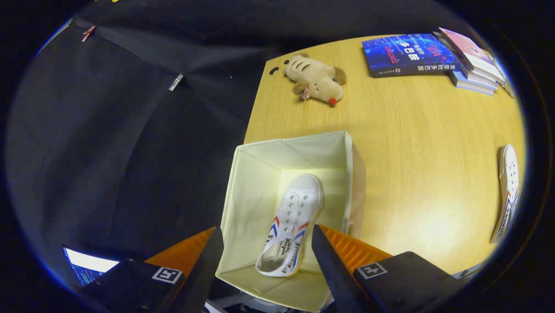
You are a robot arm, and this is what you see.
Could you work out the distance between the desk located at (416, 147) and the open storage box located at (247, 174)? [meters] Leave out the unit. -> 0.349
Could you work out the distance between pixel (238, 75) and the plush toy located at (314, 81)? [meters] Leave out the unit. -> 0.632
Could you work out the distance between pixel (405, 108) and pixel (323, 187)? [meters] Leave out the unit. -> 0.282
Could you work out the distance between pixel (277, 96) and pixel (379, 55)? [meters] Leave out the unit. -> 0.375
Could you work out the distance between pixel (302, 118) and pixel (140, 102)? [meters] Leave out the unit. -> 0.728
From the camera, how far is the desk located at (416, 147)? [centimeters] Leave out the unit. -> 28.3
